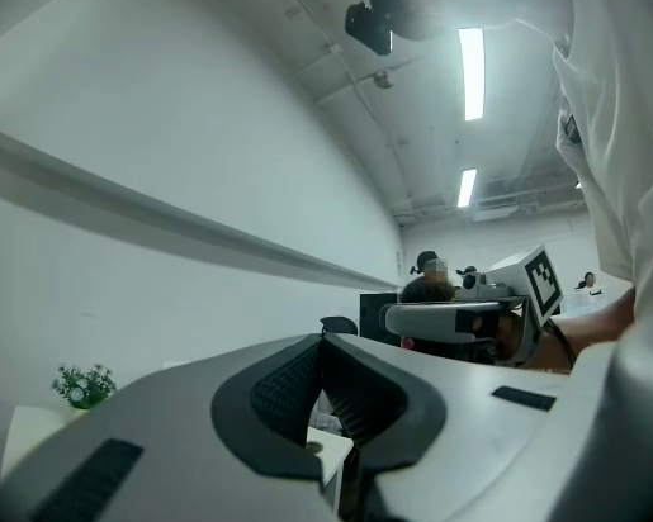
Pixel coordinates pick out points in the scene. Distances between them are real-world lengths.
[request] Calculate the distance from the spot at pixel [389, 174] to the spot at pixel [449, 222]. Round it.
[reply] 2.4 metres
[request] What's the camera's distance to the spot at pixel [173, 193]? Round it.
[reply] 0.6 metres
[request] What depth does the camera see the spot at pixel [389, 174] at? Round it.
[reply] 3.3 metres
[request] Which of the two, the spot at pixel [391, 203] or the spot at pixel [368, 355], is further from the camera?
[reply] The spot at pixel [391, 203]
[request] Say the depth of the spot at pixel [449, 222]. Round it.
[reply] 4.4 metres
